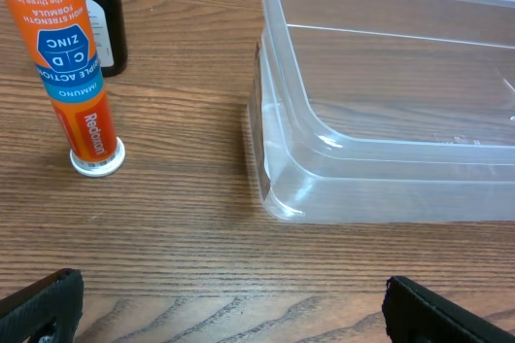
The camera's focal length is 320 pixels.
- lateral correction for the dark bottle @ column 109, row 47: Left
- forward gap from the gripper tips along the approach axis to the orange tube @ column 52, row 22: 6.0cm
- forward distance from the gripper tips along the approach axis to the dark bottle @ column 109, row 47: 17.4cm
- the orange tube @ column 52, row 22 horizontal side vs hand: Left
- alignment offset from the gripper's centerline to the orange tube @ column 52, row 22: 6.7cm left; 7.2cm up
